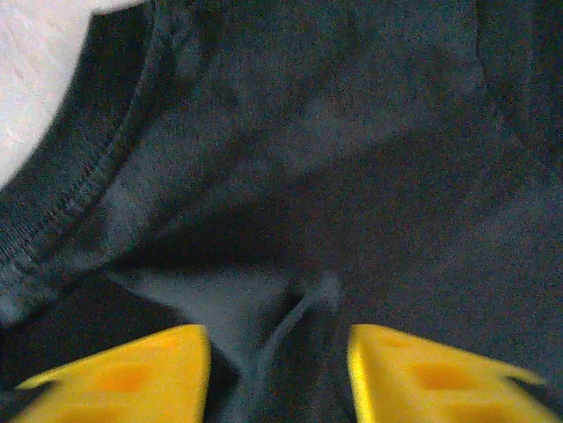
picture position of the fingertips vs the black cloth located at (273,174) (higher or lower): Lower.
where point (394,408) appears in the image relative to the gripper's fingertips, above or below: Below.
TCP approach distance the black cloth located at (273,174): 8.1 centimetres.
